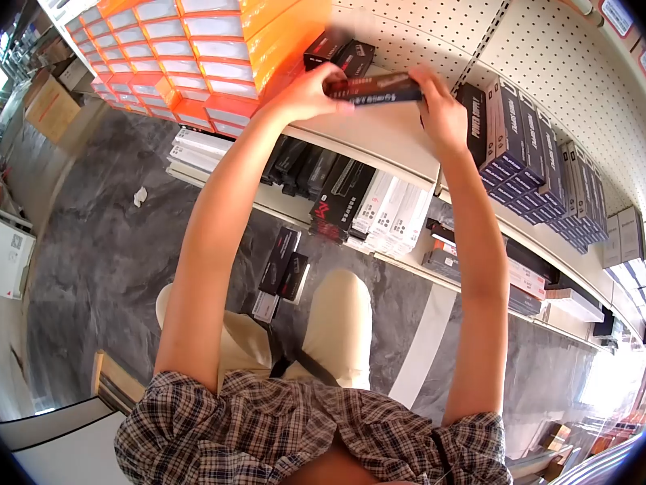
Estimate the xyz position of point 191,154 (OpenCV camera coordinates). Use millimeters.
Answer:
(-496, -327, 797)

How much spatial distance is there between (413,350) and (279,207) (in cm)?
76.2

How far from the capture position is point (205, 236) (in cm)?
27.3

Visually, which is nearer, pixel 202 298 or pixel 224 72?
pixel 202 298

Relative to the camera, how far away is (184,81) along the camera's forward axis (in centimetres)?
32.1

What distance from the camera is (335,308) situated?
590 millimetres

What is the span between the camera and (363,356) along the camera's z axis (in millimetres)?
592

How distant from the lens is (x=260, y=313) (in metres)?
0.760

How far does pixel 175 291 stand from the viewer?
241 millimetres

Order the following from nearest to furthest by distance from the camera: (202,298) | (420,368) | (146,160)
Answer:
(202,298) < (420,368) < (146,160)

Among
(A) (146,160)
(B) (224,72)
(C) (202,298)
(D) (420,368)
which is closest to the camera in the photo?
(C) (202,298)

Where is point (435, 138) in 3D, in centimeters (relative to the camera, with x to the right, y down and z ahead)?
(15.9, -14.4, 30.0)

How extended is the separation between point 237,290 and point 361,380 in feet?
1.953

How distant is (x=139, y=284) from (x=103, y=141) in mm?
1126

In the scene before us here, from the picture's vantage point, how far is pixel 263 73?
0.950 ft

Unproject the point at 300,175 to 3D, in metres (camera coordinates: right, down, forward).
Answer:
(-0.070, -0.206, 0.744)

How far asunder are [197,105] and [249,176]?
0.242 meters

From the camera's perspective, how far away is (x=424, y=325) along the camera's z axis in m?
0.898

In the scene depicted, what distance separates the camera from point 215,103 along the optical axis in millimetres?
353

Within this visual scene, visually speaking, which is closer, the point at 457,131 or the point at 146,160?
the point at 457,131

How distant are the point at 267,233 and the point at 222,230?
2.188ft

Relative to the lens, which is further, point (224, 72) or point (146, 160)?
point (146, 160)

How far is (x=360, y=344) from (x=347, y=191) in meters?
0.414
